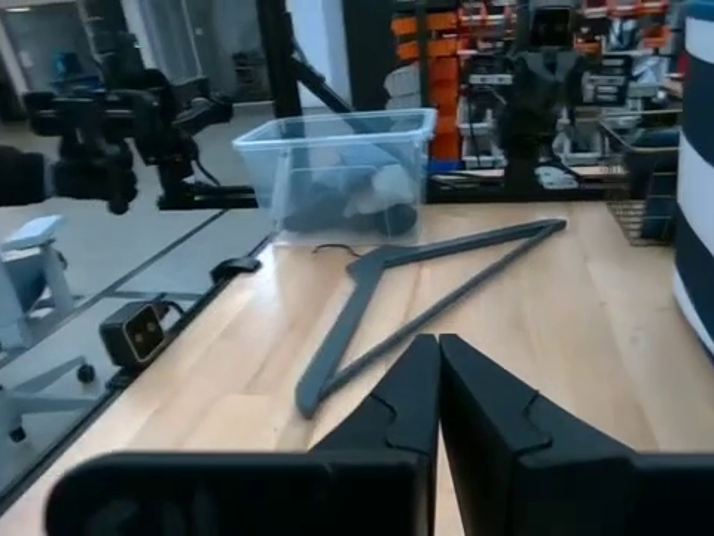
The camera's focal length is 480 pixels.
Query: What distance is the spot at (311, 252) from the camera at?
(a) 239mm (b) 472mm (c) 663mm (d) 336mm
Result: c
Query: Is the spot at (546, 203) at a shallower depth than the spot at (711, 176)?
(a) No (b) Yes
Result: a
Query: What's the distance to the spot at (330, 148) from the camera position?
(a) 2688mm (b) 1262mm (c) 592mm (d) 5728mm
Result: c
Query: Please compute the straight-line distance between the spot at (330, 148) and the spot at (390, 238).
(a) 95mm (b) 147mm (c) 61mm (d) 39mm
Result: b
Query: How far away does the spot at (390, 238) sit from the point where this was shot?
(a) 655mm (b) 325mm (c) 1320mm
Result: a
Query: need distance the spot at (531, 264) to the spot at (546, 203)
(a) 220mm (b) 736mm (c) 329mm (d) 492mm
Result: a
